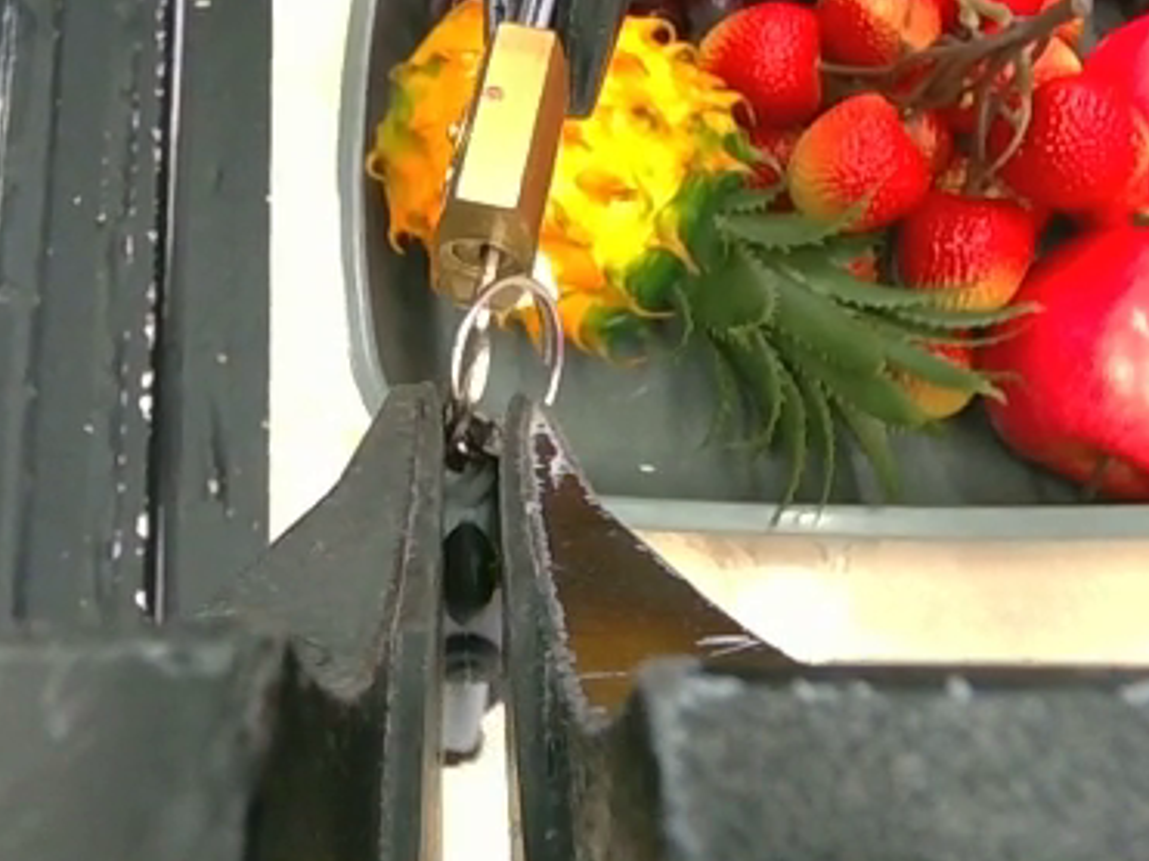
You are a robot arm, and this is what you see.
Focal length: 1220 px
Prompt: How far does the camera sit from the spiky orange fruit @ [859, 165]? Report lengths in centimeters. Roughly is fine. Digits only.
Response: 34

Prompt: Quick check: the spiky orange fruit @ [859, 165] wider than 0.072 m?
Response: nope

